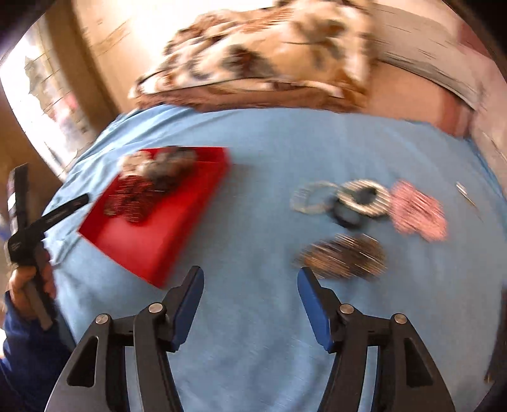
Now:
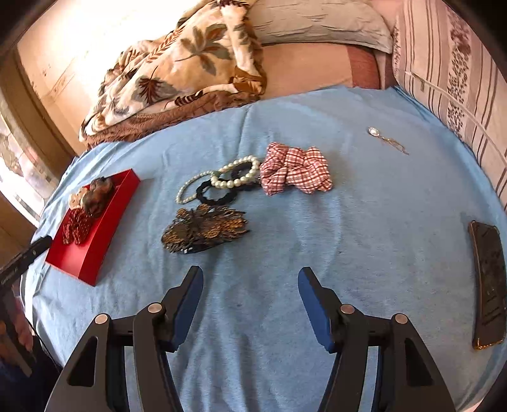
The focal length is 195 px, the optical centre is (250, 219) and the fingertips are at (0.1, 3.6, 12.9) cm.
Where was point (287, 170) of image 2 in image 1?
[415, 213]
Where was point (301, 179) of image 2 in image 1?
[425, 226]
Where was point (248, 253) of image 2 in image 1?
[387, 289]
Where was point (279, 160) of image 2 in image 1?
[411, 202]
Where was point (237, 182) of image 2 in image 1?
[370, 209]
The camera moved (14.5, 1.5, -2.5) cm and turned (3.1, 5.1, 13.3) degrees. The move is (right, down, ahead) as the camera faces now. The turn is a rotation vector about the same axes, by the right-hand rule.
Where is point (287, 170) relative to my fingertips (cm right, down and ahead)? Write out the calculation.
Match in image 1: (415, 213)
Lens distortion: too large to triangulate
Depth by eye ≈ 21.5 cm
Right of the camera ≈ 4.2 cm
Down from the camera ≈ -5.5 cm
Offset = (right, down, depth) - fingertips = (4.2, -5.5, 21.5) - (0.1, 3.6, 12.9) = (4.1, -9.1, 8.6) cm
Between the fingers? no
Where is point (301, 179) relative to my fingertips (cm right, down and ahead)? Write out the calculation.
Match in image 1: (425, 226)
Lens distortion: too large to triangulate
Depth by eye ≈ 20.7 cm
Right of the camera ≈ 5.7 cm
Down from the camera ≈ -4.3 cm
Offset = (right, down, depth) - fingertips = (5.7, -4.3, 20.7) - (0.1, 3.6, 12.9) = (5.6, -7.9, 7.8) cm
Between the fingers? no
